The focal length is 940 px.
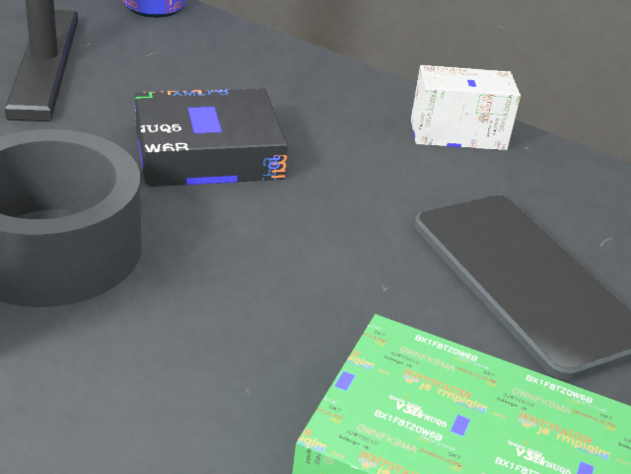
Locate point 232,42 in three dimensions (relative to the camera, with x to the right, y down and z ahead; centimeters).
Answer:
(-6.8, -15.8, 76.6)

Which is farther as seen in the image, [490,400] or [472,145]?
[472,145]

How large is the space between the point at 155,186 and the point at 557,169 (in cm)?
27.8

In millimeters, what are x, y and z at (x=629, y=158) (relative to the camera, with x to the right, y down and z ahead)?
(343, -86, 1025)

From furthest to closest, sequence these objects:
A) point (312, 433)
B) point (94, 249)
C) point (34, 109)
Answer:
point (34, 109) > point (94, 249) > point (312, 433)

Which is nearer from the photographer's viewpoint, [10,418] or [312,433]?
[312,433]

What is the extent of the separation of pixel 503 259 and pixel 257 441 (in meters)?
0.198

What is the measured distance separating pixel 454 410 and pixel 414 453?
32 millimetres

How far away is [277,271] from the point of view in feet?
1.761

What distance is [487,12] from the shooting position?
103.8 centimetres

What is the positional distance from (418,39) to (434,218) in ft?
1.875

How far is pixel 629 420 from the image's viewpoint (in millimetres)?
416

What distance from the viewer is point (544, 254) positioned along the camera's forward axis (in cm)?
55.9

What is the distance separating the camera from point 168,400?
1.480ft

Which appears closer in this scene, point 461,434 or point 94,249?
point 461,434

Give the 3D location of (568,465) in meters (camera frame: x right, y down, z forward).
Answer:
(0.106, 0.095, 0.392)

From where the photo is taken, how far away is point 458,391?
1.379ft

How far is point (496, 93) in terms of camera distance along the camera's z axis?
64.0 cm

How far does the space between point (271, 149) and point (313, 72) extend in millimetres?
162

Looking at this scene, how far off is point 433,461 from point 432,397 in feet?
0.119

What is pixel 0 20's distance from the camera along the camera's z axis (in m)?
0.761

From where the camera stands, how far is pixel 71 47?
2.406ft

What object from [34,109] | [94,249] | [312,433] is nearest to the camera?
[312,433]
